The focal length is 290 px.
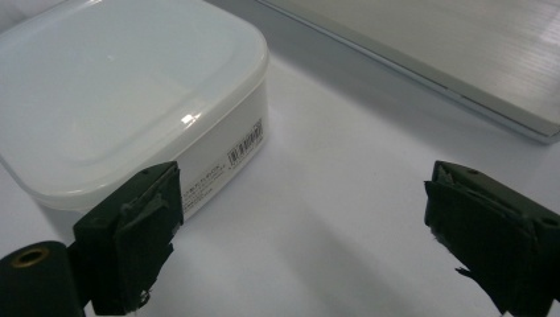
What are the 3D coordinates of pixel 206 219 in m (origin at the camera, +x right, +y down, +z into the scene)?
(-0.040, 0.034, 0.156)

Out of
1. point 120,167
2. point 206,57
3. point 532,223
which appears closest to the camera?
point 532,223

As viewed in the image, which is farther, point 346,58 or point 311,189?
point 346,58

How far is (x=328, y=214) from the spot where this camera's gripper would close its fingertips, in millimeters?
51

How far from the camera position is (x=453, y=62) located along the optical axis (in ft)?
0.62

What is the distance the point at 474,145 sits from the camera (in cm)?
17.1

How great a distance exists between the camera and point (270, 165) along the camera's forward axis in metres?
0.17

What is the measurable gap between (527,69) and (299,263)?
189 millimetres

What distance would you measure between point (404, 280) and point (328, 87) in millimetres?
130

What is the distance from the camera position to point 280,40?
0.23 m

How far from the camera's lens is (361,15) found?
0.730 ft

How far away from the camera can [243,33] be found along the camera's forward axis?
0.14 metres

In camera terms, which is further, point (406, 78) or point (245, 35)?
point (406, 78)

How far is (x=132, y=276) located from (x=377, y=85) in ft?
0.61

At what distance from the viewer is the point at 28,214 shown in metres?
0.16

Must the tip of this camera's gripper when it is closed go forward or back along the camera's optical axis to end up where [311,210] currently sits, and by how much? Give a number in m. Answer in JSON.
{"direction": "forward", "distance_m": 0.043}

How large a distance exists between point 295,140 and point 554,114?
14.8 cm

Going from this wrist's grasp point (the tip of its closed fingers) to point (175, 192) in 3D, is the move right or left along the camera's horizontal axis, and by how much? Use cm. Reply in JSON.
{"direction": "left", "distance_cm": 4.1}

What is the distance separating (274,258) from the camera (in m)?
0.14

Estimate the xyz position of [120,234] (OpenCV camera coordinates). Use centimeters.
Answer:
(-3.5, 1.7, 6.3)

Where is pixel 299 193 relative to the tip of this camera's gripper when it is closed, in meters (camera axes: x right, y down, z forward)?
(0.002, 0.013, 0.049)

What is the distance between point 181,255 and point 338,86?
14.8 cm

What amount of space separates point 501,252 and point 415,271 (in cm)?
8.0

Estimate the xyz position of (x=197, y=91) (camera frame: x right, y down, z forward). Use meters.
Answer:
(-0.036, -0.029, 0.127)

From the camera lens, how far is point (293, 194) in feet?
0.53

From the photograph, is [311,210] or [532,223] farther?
[311,210]

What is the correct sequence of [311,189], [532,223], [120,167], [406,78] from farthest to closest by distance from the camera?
[406,78] → [311,189] → [120,167] → [532,223]
